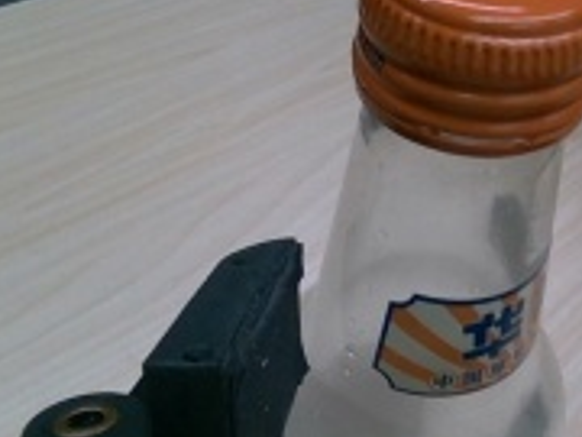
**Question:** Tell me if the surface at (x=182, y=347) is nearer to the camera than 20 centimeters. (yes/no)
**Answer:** Yes

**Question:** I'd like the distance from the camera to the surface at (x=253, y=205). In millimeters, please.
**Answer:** Roughly 343 millimeters

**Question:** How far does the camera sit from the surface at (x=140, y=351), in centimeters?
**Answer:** Roughly 28.9 centimeters

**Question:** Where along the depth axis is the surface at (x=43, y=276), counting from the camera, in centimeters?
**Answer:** Roughly 31.9 centimeters

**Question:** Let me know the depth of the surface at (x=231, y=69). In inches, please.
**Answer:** Roughly 16.7 inches

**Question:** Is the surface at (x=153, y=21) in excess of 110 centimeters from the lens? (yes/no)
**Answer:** No

